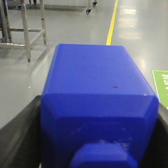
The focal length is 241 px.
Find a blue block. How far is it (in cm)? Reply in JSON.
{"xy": [99, 91], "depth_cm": 9.3}
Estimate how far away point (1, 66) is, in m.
2.47
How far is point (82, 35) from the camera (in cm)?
340.5
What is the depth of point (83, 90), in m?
0.09
